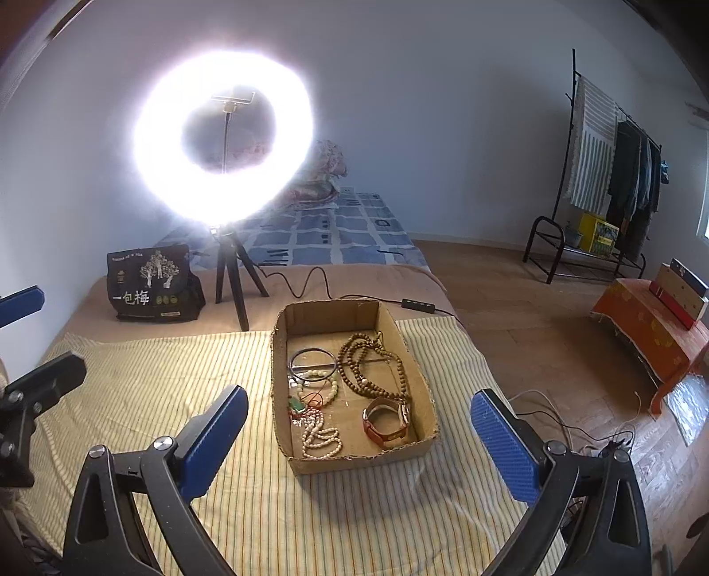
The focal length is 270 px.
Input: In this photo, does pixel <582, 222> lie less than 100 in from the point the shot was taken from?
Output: yes
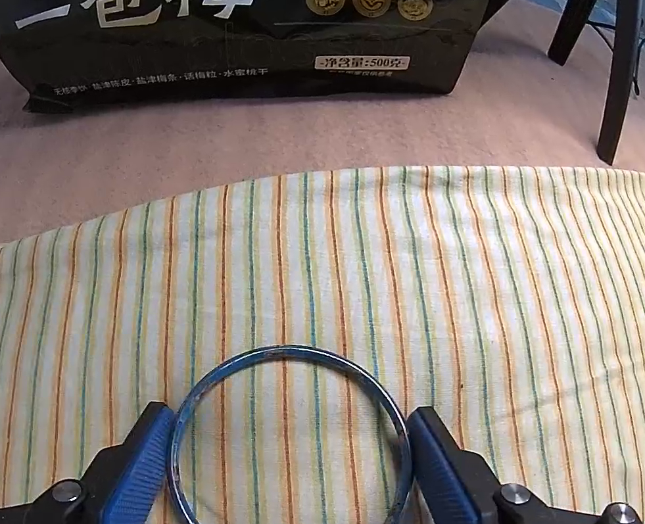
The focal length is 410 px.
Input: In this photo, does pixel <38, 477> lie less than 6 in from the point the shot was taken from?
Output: yes
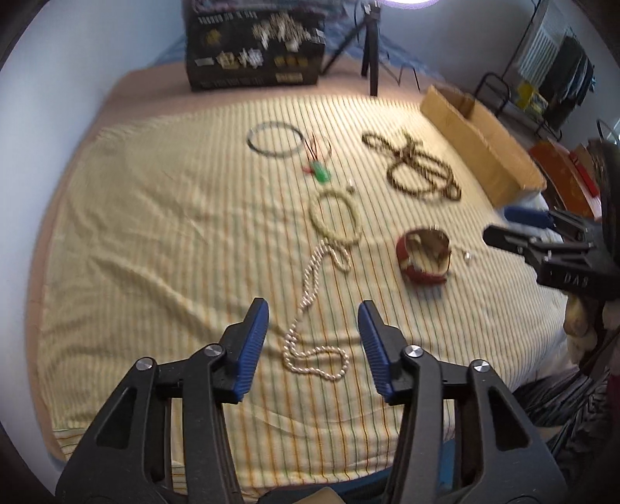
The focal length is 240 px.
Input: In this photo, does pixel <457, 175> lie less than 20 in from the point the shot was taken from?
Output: yes
